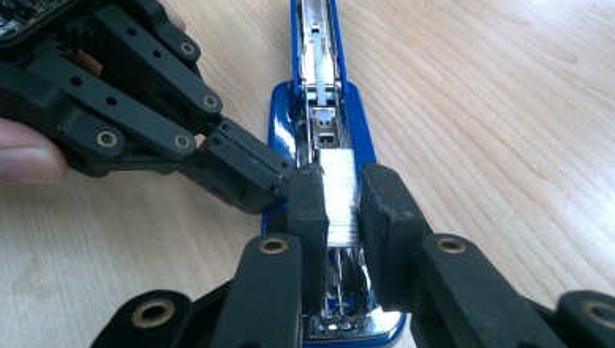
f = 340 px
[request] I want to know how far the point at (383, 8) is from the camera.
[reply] 9.7 inches
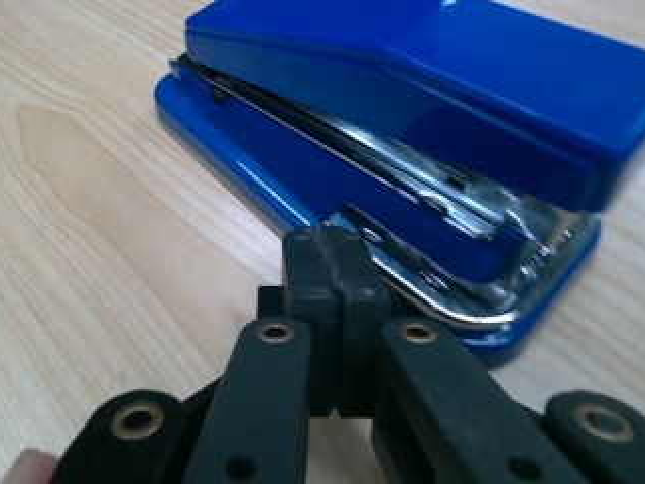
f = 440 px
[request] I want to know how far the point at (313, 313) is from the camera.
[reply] 3.0 inches
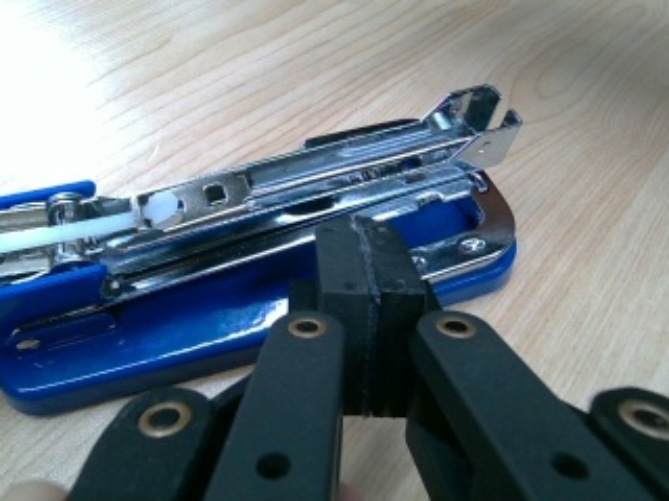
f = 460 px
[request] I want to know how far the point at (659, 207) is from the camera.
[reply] 6.0 inches
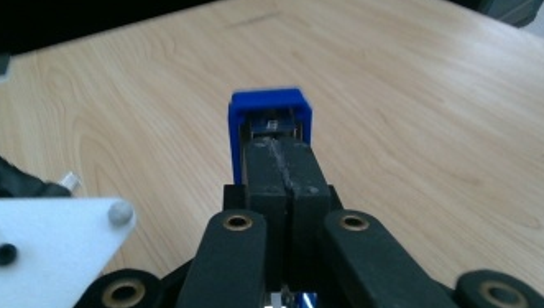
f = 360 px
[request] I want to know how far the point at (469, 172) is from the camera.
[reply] 10.6 inches
